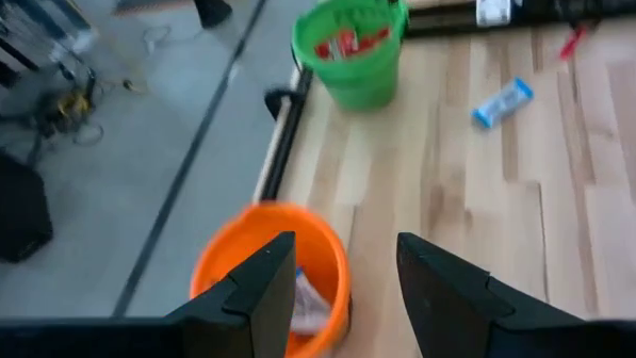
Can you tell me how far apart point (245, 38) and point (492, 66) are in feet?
6.667

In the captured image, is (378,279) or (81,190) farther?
(81,190)

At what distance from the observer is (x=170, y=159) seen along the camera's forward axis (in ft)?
6.331

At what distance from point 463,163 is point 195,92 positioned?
2011 mm

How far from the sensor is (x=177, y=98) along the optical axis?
7.168 ft

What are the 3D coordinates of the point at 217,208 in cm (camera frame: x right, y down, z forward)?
(-48.1, 14.1, 165.1)

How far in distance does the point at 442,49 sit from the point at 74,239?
2069 millimetres

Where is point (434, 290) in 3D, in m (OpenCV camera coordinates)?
(0.027, 0.026, 0.079)

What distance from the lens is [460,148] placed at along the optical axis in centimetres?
48.6

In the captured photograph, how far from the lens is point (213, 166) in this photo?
1798 mm

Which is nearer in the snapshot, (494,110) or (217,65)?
(494,110)

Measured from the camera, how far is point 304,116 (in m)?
0.611

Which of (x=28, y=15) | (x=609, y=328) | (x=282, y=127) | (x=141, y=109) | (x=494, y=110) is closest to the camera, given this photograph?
(x=609, y=328)

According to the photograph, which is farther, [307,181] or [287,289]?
[307,181]

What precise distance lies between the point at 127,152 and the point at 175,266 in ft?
2.989

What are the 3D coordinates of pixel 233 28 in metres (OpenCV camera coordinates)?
(-0.578, -1.033, 2.376)

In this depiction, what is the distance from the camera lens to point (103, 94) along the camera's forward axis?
2.472 m

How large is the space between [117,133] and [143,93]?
33.4 cm

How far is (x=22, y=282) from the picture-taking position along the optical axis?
1801 millimetres

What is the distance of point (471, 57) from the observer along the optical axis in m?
0.562

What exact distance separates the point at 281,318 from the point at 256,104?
192.9cm

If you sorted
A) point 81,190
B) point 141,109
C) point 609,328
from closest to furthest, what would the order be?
point 609,328
point 81,190
point 141,109

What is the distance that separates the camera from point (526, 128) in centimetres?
47.1
